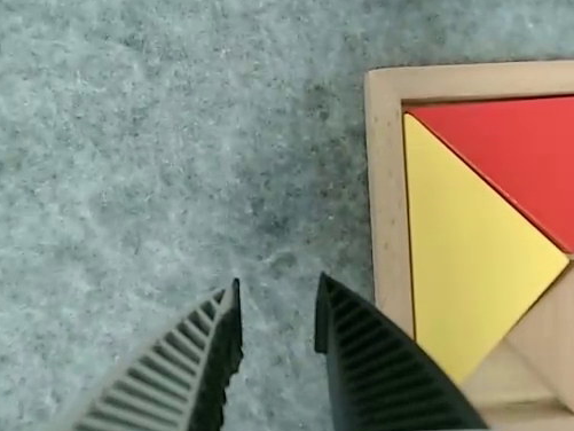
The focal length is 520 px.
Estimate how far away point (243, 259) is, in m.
0.167
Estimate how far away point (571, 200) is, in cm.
16.2
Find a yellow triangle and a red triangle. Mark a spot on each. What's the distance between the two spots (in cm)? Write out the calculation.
Yellow triangle: at (484, 264), depth ≈ 16.1 cm
Red triangle: at (563, 157), depth ≈ 16.2 cm
Difference across the image ≈ 4.2 cm
Depth difference = 16.2 - 16.1 = 0.1 cm
Straight-line distance = √(difference across the image² + depth difference²) = √(4.2² + 0.1²) = 4.2 cm
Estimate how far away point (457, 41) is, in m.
0.170
